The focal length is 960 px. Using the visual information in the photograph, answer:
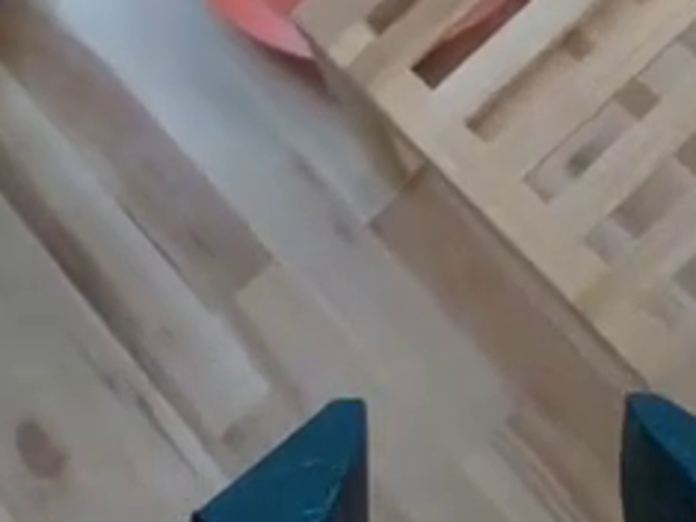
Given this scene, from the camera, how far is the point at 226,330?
48.9cm

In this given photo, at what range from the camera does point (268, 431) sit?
0.473m

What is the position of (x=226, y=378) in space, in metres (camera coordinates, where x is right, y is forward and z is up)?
(-0.060, 0.483, -0.059)

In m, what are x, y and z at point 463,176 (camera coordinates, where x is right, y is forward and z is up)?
(0.038, 0.307, 0.027)

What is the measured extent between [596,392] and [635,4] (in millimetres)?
203

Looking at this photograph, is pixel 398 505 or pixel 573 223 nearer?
pixel 573 223

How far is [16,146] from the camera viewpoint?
533 mm

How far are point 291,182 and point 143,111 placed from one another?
0.093 m

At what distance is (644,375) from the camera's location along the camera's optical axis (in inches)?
11.15

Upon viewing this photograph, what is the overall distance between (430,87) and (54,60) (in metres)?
0.293

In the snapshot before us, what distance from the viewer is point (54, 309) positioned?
19.98 inches

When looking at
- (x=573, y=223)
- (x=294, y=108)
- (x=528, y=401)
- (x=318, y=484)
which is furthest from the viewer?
(x=294, y=108)

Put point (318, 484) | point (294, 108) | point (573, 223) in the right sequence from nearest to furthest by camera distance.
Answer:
point (318, 484) → point (573, 223) → point (294, 108)

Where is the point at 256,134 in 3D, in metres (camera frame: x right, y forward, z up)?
(-0.047, 0.510, 0.066)

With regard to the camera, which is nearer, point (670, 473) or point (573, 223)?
point (670, 473)

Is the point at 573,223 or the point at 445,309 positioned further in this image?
the point at 445,309

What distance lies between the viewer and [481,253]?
47.4 centimetres

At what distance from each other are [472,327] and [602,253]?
174 millimetres

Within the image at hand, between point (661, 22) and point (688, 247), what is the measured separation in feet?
0.246

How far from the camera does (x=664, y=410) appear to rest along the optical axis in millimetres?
96

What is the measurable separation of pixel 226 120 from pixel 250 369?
0.438 ft

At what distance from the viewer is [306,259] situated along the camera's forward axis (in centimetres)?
48.9

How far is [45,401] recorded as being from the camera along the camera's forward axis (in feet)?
1.633
